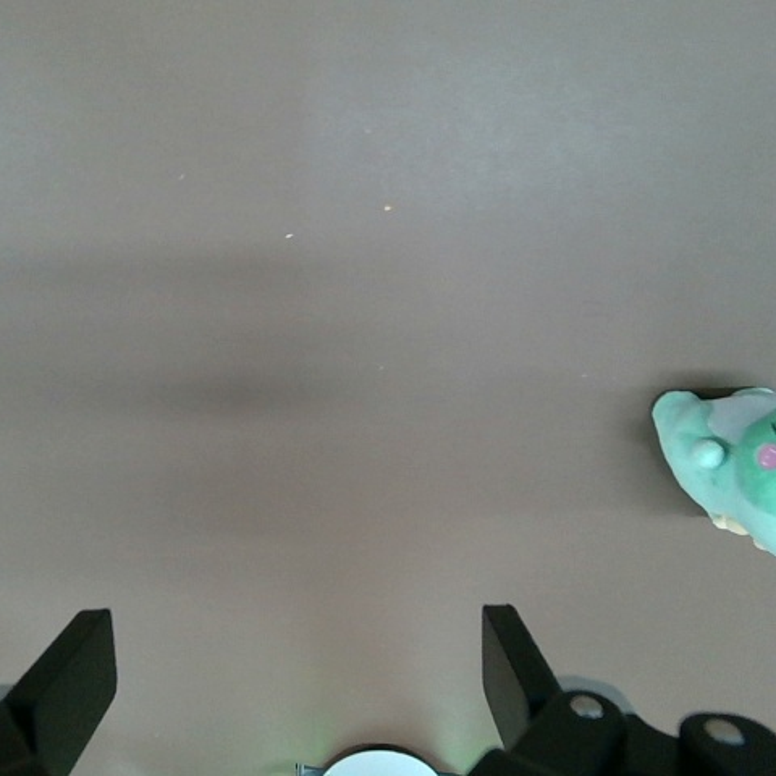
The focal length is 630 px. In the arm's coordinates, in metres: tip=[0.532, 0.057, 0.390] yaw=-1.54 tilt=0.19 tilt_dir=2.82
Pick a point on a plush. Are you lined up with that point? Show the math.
Plush: at (762, 456)
Going straight down, the gripper lands at: (352, 327)
Error right in the image ≈ 0.279 m
Error up in the image ≈ -0.062 m
Image right, in the arm's axes = (cos(yaw), sin(yaw)) = (cos(-1.54), sin(-1.54)) = (0.031, -1.000)
Image up, in the arm's axes = (-sin(yaw), cos(yaw)) = (1.000, 0.031)
Move = error right · image right + error up · image up = 0.279 · (0.031, -1.000) + (-0.062) · (1.000, 0.031) = (-0.053, -0.281) m
Goal = tip + move = (0.532, 0.057) + (-0.053, -0.281) = (0.479, -0.224) m
Distance to move = √((-0.053)² + (-0.281)²) = 0.286 m
Lined up (within 0.02 m)? 0.286 ≥ 0.02, so no
